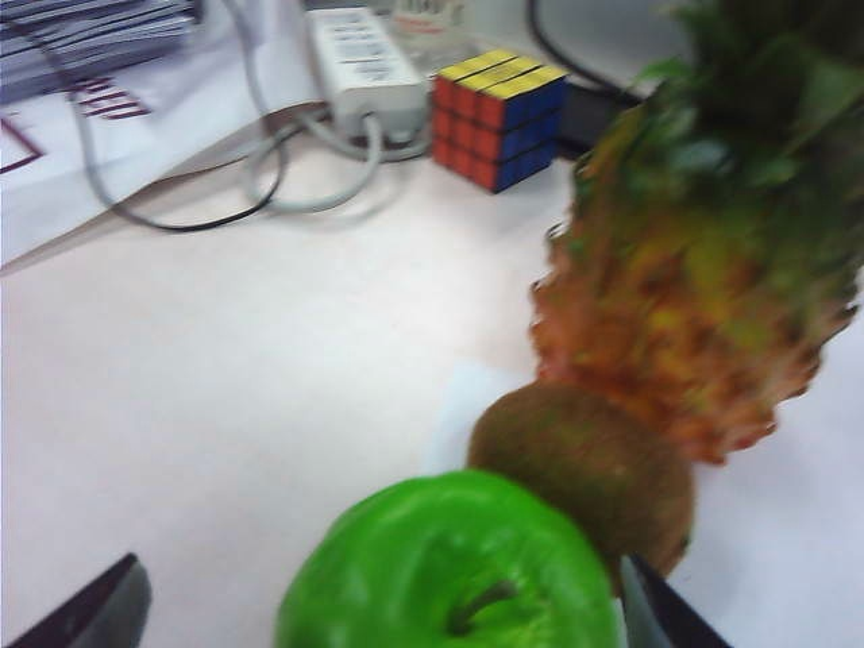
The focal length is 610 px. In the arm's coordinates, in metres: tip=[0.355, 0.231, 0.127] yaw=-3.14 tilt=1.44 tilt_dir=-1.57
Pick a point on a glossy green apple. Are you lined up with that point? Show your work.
Glossy green apple: at (452, 569)
Where the gripper would land if lowered vertically: below the picture
Error right in the picture ≈ 0.012 m
Error up in the picture ≈ 0.018 m
Picture right, in the arm's axes = (cos(yaw), sin(yaw)) = (cos(-3.14), sin(-3.14)) = (-1.000, -0.002)
Picture up, in the arm's axes = (-sin(yaw), cos(yaw)) = (0.002, -1.000)
Move = error right × picture right + error up × picture up = 0.012 × (-1.000, -0.002) + 0.018 × (0.002, -1.000) = (-0.012, -0.018) m
New position = tip + move = (0.355, 0.231) + (-0.012, -0.018) = (0.343, 0.213) m
Distance to move = √((-0.012)² + (-0.018)²) = 0.022 m
Lined up (within 0.02 m)? 0.022 ≥ 0.02, so no
